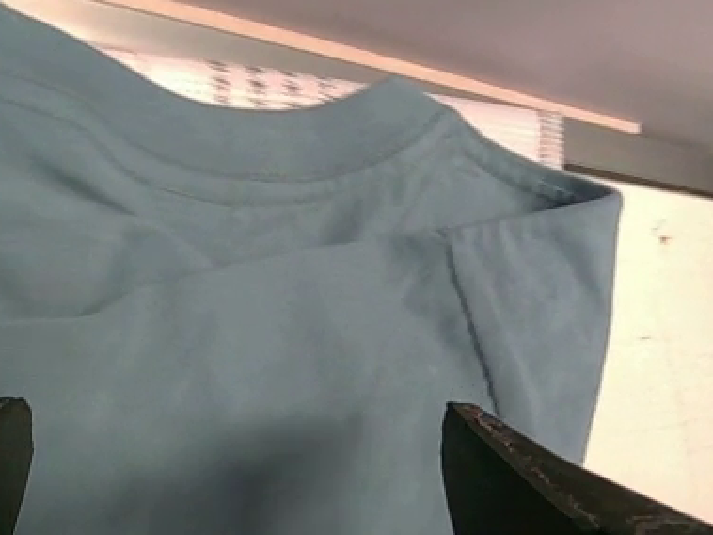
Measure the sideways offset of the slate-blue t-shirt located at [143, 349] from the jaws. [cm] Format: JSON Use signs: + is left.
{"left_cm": 2.3}
